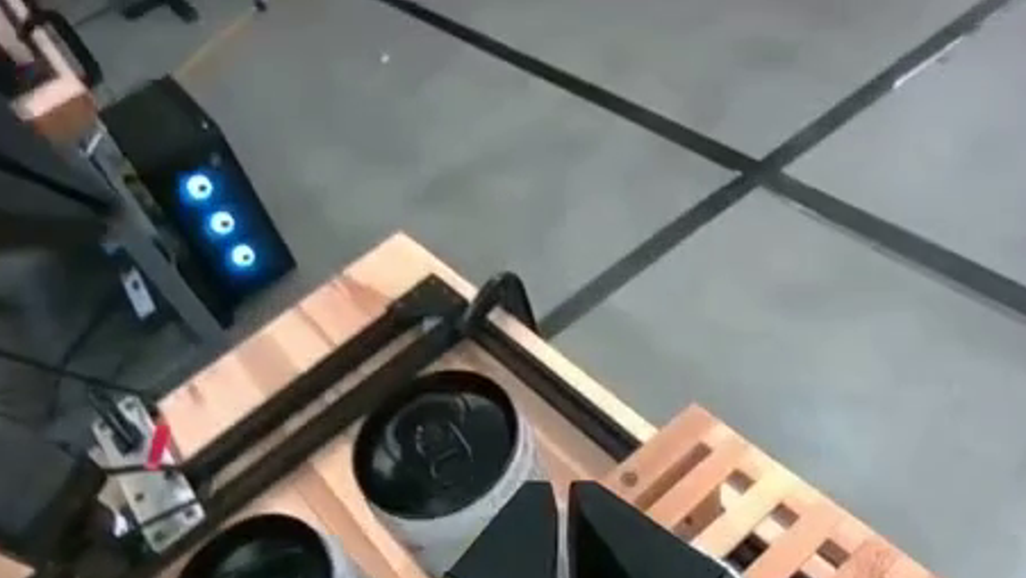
Compute the depth of the lid located at (440, 435) in camera coordinates. [centimeters] A rough figure will do. Approx. 23 cm.
Jaw opening for the lid located at (440, 435)? [centimeters] A rough figure will do. Approx. 5 cm.
